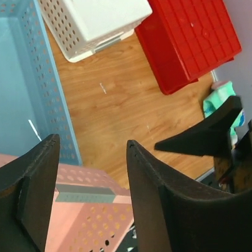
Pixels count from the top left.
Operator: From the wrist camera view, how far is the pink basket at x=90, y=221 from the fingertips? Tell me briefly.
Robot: approx 266mm
